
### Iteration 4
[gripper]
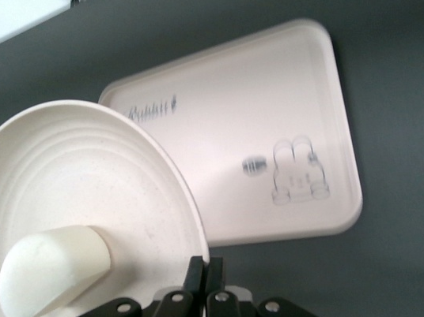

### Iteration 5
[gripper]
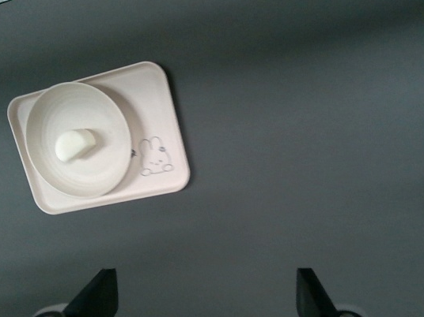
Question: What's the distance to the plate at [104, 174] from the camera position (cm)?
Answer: The camera sees the plate at [104, 174] at a depth of 54.4 cm.

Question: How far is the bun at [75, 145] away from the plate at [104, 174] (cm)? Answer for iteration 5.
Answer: Going straight from the bun at [75, 145] to the plate at [104, 174] covers 7.3 cm.

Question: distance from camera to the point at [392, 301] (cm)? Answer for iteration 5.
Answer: The estimated depth of the point at [392, 301] from the camera is 49.6 cm.

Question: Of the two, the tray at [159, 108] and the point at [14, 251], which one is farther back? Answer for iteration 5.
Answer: Comparing the tray at [159, 108] with the point at [14, 251], the object at greater depth is the point at [14, 251].

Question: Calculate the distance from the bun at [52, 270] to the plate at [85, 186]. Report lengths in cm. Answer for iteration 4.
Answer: As the crow flies, the bun at [52, 270] to the plate at [85, 186] is 5.4 cm.

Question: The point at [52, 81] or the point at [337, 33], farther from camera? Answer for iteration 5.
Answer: Of the two, the point at [52, 81] and the point at [337, 33], the farther is the point at [52, 81].

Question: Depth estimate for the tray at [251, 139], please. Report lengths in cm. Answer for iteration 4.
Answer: Looking through the camera, the tray at [251, 139] is about 34.0 cm away.

